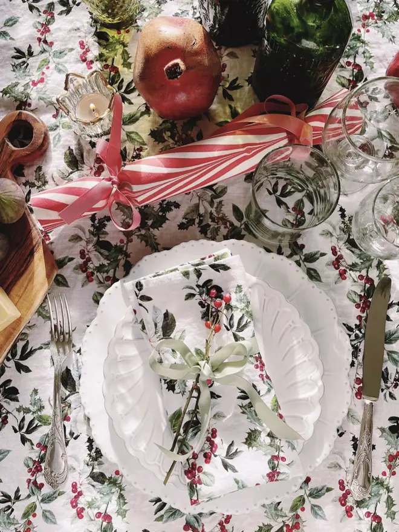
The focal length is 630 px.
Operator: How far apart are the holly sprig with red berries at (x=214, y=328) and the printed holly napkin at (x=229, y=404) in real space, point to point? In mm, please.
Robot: about 75 millimeters
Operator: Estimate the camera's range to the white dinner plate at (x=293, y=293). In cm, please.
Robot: about 66.3 centimeters
